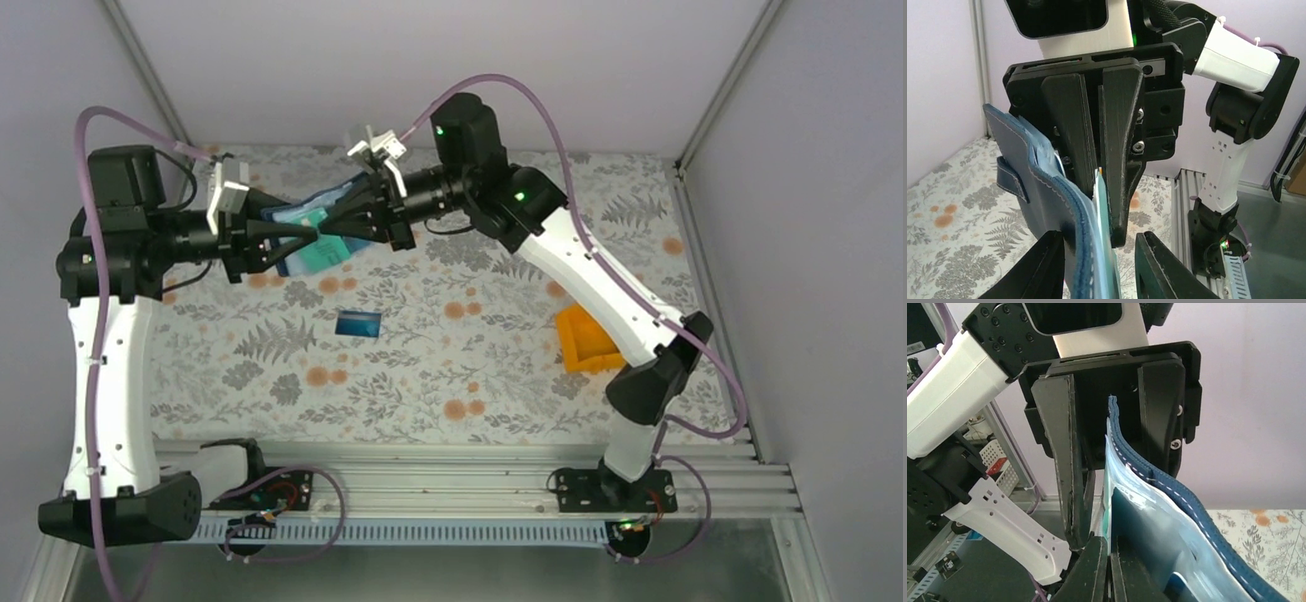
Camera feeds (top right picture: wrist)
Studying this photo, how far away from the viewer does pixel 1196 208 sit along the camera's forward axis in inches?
24.42

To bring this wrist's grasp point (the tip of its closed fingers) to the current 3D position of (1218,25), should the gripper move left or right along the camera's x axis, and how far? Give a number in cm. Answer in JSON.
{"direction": "right", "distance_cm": 11.4}

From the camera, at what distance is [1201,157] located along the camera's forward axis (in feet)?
3.021

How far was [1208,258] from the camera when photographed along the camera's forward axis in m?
0.623

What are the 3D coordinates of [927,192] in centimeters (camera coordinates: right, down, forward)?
(-47.9, 11.6, 69.6)

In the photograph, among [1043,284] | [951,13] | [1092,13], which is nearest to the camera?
[1043,284]

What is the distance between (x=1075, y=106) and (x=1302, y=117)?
34.64 inches

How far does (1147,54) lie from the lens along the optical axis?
0.490 feet

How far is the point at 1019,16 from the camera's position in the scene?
0.411 feet

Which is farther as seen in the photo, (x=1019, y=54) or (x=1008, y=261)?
(x=1019, y=54)

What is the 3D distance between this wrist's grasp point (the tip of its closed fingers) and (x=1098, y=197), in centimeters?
1.7

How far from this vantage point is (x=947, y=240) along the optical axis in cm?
58.4

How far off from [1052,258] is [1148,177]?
832mm

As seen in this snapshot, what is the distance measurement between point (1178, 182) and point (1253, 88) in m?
0.562

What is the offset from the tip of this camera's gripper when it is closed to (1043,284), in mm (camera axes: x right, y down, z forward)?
(-14, -1, -29)

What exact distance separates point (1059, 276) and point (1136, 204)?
69.9 cm

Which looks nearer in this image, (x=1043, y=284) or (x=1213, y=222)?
(x=1043, y=284)

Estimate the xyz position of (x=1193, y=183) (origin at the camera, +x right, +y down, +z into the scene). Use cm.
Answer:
(28.1, 11.0, 88.8)

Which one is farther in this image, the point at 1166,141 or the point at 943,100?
the point at 943,100

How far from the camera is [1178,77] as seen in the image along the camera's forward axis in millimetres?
155

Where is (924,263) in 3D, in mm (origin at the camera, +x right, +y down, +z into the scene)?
(-373, 233, 532)

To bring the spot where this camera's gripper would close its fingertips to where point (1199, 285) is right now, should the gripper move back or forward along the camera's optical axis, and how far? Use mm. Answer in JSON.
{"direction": "back", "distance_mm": 36}

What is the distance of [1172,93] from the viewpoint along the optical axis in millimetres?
158

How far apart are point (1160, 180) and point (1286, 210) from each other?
379 mm

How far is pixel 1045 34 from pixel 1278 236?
82.4 cm

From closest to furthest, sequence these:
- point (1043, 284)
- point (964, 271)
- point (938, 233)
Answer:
point (1043, 284)
point (964, 271)
point (938, 233)

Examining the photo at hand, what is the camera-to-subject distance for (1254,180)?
0.916 meters
